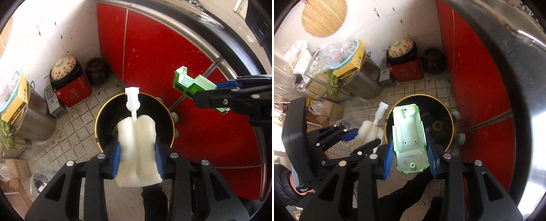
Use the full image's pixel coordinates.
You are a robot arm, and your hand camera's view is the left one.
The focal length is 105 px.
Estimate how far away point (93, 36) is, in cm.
64.2
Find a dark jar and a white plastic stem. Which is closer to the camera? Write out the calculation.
Dark jar: at (97, 68), depth ~ 75.4 cm
White plastic stem: at (132, 100), depth ~ 12.5 cm
Comparison: 12.5 < 75.4
Closer: white plastic stem
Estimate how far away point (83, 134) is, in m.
0.748
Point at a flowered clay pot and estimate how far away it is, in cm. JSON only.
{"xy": [64, 68], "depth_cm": 53.5}
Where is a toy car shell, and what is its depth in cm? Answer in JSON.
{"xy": [192, 85], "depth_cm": 8.8}
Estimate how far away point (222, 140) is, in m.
0.271
